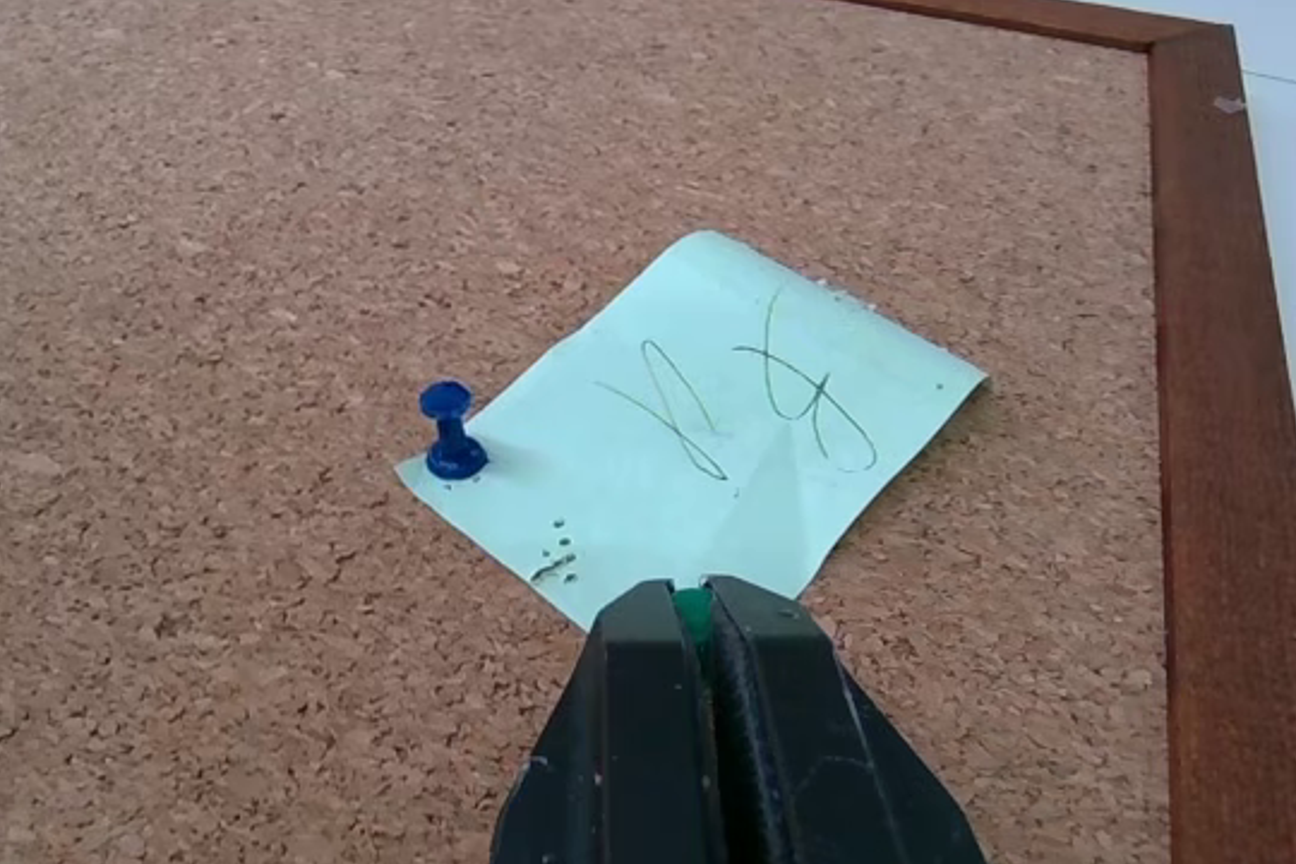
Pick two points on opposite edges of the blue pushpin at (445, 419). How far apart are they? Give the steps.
Real size ≈ 1.3 cm
Edge pixels: (436, 381), (461, 479)
Size in pixels = sqrt((461 - 436)^2 + (479 - 381)^2) = 101 px
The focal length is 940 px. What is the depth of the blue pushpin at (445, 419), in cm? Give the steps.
Depth = focal length * real size / size in pixels = 940 * 1.3 / 101 = 12.1 cm
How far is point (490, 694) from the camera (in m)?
0.105
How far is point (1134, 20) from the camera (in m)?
0.218
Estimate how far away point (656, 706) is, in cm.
7.5
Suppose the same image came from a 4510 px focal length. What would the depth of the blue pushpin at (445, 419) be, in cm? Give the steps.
Depth = focal length * real size / size in pixels = 4510 * 1.3 / 101 = 58.0 cm
